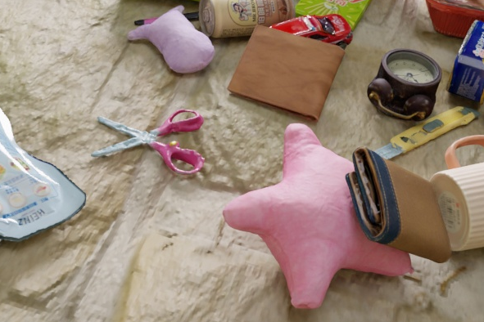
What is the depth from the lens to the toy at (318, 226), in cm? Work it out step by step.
Edge pixels: (289, 124), (409, 273)
Physical size parallel to the image plane: about 17.8 cm
Apparent size = sqrt((409 - 289)^2 + (273 - 124)^2) = 191 px
Focal length: about 750 px
Distance from the camera = focal length * physical size / apparent size = 750 * 17.8 / 191 = 69.9 cm
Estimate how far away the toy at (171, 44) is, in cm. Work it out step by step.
Edge pixels: (152, 18), (196, 72)
Physical size parallel to the image plane: about 8.4 cm
Apparent size = sqrt((196 - 152)^2 + (72 - 18)^2) = 70 px
Distance from the camera = focal length * physical size / apparent size = 750 * 8.4 / 70 = 90.0 cm
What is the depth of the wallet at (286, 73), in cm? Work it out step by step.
Edge pixels: (241, 56), (332, 85)
Physical size parallel to the image plane: about 11.3 cm
Apparent size = sqrt((332 - 241)^2 + (85 - 56)^2) = 96 px
Distance from the camera = focal length * physical size / apparent size = 750 * 11.3 / 96 = 88.3 cm
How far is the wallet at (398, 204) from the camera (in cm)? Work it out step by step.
Edge pixels: (346, 182), (448, 236)
Physical size parallel to the image plane: about 10.6 cm
Apparent size = sqrt((448 - 346)^2 + (236 - 182)^2) = 115 px
Distance from the camera = focal length * physical size / apparent size = 750 * 10.6 / 115 = 69.1 cm
